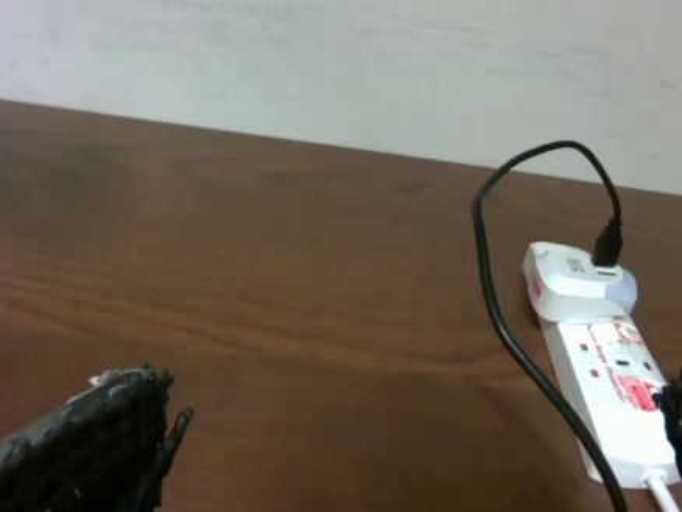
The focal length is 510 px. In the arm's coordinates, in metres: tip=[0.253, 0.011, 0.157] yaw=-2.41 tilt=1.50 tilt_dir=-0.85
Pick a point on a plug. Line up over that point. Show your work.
Plug: at (609, 240)
Spot straight below the gripper: below the picture
Offset right in the picture ~ 0.147 m
Offset up in the picture ~ 0.231 m
Picture right, in the arm's axes = (cos(yaw), sin(yaw)) = (cos(-2.41), sin(-2.41)) = (-0.744, -0.668)
Picture up, in the arm's axes = (-sin(yaw), cos(yaw)) = (0.668, -0.744)
Move = offset right * picture right + offset up * picture up = 0.147 * (-0.744, -0.668) + 0.231 * (0.668, -0.744) = (0.045, -0.270) m
Goal = tip + move = (0.253, 0.011) + (0.045, -0.270) = (0.298, -0.259) m
Length of the move = sqrt(0.045**2 + (-0.270)**2) = 0.274 m
Lined up before moving (within 0.02 m)? 0.274 >= 0.02, so no
